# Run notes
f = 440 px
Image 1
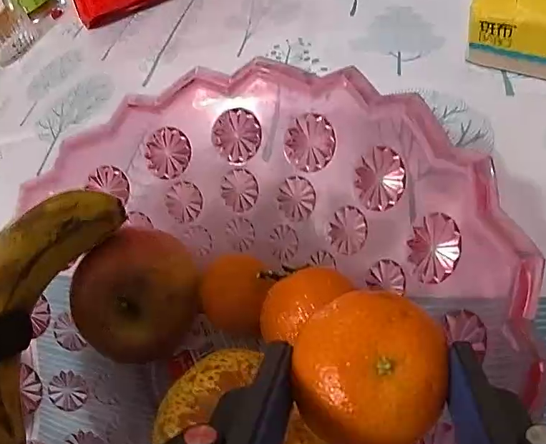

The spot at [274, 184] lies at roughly 9.0in from the camera.
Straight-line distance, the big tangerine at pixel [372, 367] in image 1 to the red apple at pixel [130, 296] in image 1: 4.8in.
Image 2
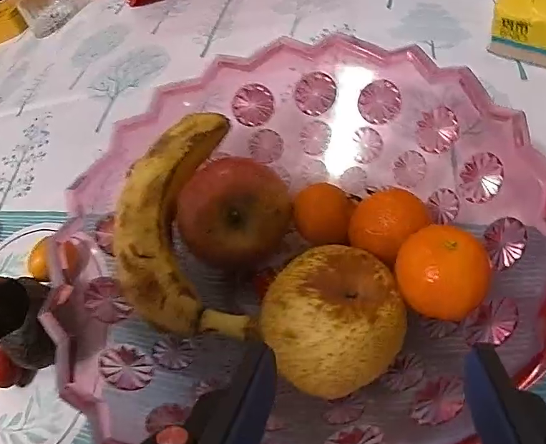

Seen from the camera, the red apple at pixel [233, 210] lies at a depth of 9.0in.
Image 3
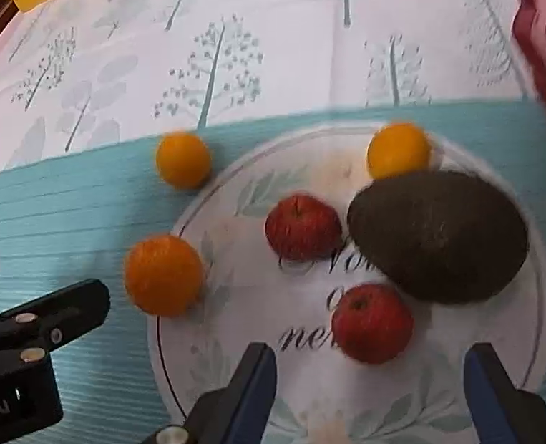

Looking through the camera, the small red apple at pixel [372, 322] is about 6.4in away.
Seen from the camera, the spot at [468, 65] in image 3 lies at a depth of 9.8in.
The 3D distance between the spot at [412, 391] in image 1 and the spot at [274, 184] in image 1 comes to 5.9in.
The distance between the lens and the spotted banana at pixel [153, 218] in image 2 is 9.4in.
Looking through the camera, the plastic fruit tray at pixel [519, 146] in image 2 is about 7.8in away.
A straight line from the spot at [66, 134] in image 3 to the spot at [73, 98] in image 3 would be 1.8in long.
